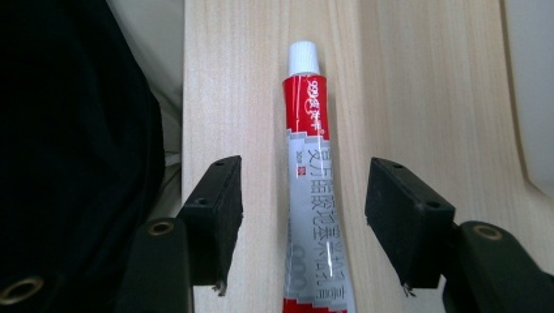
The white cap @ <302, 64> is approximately 1.3 centimeters in width.
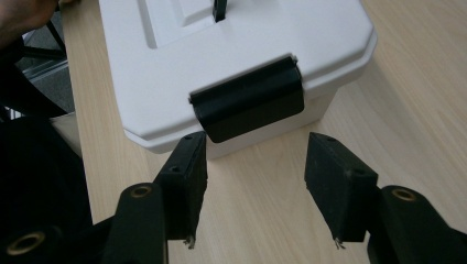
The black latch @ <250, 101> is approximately 3.7 centimeters in width.
